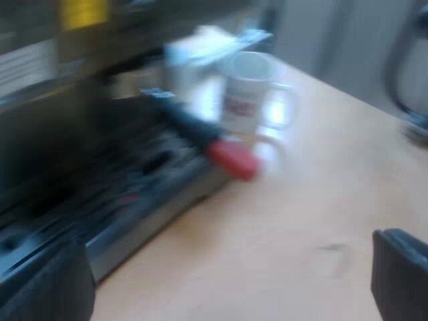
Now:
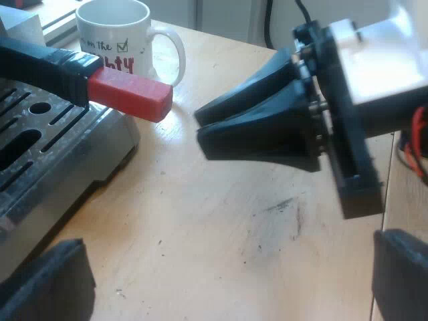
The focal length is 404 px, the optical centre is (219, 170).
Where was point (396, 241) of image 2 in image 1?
on the gripper
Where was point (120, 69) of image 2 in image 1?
[244, 111]
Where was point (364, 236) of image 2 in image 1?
hidden
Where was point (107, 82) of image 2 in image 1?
[233, 146]
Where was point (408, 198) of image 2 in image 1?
out of view
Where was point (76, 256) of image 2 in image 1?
on the gripper
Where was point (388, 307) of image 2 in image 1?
on the gripper
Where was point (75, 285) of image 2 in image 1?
on the gripper
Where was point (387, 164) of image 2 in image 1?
out of view
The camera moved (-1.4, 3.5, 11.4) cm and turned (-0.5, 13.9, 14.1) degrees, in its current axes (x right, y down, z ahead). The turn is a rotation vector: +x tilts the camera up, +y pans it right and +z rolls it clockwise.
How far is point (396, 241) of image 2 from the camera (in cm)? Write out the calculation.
Same point in image 1: it moves with the camera, so can't triangulate
Depth ≈ 10.5 cm
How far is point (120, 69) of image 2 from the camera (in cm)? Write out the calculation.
Same point in image 1: (244, 111)
Lens distortion: small
Without the rotation = (244, 111) rotated by (0.5, -13.9, -14.1) degrees = (130, 114)
Disparity in y = 114 - 69 = 45 px
Pixels from centre = 114 - 170 = -56 px
Depth = (focal length · move down - pixels from centre · move ahead) / disparity = (404 · 3.5 - (-56) · 11.4) / 45 = (1414 - (-638.4)) / 45 = 2052.4 / 45 = 45.6 cm
